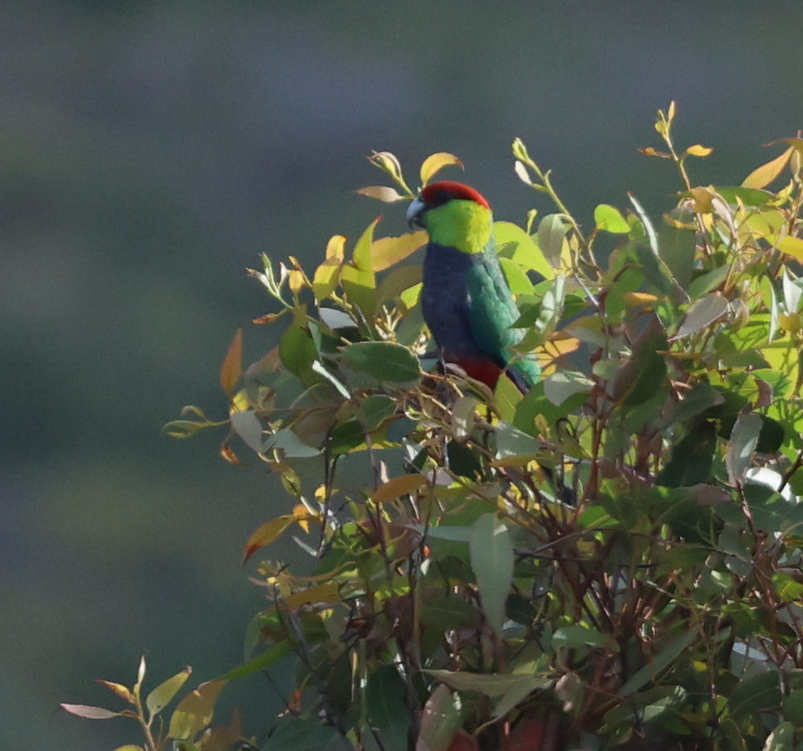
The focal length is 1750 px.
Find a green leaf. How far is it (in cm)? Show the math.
Location: (492, 566)
Opposite edges: (488, 514), (497, 633)
Span in the image = sqrt((497 - 488)^2 + (633 - 514)^2) = 119 px
True span: about 7.8 cm
Depth = focal length * true span / span in the image = 1750 * 7.8 / 119 = 114.7 cm
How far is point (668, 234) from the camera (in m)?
1.23
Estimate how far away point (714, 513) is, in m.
1.19
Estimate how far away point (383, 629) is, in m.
1.22
